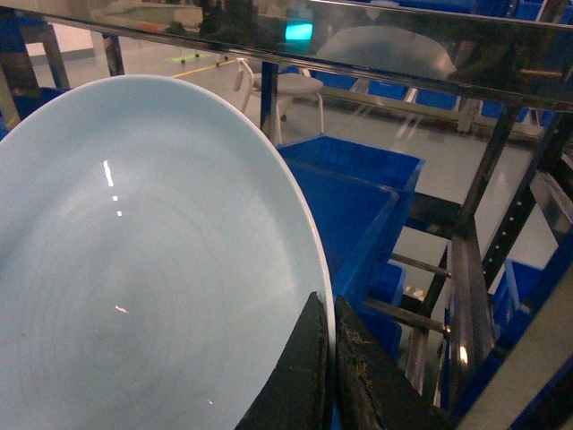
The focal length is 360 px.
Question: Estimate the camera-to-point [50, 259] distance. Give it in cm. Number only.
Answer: 14.4

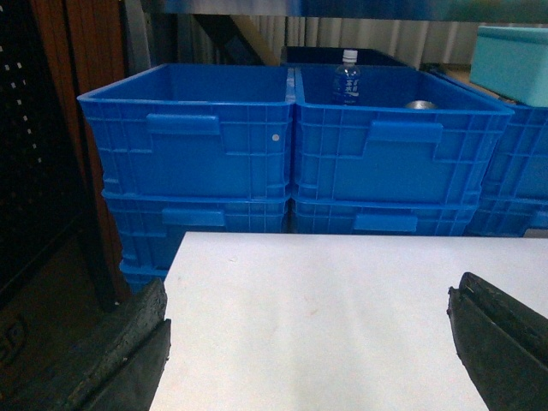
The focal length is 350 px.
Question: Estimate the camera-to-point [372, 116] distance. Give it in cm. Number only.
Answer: 49.5

